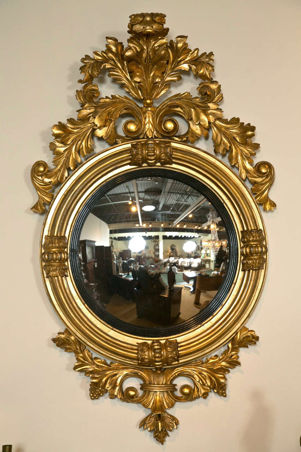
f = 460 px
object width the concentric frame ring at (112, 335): 0.72 m
